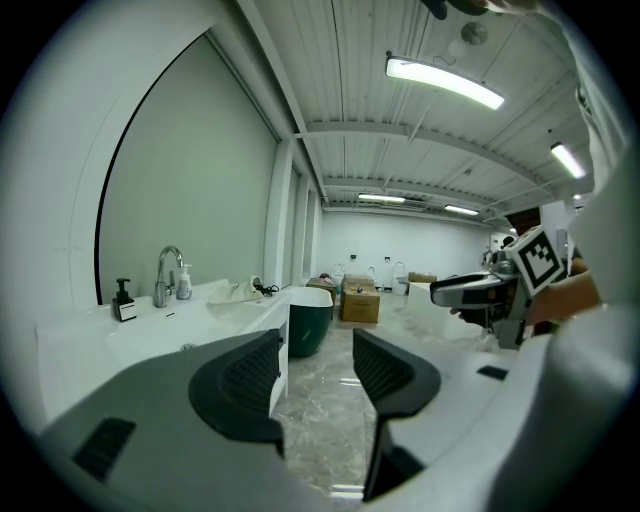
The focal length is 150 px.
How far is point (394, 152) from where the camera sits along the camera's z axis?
7.484 feet

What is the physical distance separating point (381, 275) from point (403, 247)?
1248mm

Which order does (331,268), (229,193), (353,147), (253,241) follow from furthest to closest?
(331,268) → (353,147) → (253,241) → (229,193)

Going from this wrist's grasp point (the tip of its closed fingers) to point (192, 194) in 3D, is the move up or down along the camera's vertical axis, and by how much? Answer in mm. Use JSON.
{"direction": "up", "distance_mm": 441}

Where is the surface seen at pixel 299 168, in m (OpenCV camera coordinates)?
(-0.397, -1.681, 2.651)

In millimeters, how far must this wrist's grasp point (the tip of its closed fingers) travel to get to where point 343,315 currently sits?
2544

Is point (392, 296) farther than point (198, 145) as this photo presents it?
Yes

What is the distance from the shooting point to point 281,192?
5.905 feet

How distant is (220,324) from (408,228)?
18.542ft

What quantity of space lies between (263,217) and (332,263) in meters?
3.653

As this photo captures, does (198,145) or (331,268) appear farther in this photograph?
(331,268)

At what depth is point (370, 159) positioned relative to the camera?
8.673 ft

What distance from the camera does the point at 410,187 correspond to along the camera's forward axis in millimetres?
3327

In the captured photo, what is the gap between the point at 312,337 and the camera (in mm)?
1280

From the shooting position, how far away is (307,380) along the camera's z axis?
3.511 ft

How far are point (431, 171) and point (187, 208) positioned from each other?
406.7cm

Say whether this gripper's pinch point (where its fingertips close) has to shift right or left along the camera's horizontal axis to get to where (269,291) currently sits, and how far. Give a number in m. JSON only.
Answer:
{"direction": "left", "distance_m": 0.313}

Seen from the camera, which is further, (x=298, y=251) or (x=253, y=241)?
(x=298, y=251)

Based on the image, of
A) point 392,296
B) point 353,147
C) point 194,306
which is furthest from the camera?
point 392,296

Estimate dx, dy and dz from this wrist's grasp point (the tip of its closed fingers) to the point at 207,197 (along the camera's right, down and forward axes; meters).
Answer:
(-0.796, -0.462, 0.765)

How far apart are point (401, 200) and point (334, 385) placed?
4209mm

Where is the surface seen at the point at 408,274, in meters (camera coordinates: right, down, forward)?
(3.044, 0.650, 4.748)

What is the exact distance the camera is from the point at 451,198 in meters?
3.194

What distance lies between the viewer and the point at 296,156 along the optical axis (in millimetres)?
2252

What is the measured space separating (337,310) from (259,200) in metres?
2.392

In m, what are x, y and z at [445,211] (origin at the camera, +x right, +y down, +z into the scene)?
(4.502, -1.592, 4.393)

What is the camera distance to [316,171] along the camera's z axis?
114.74 inches
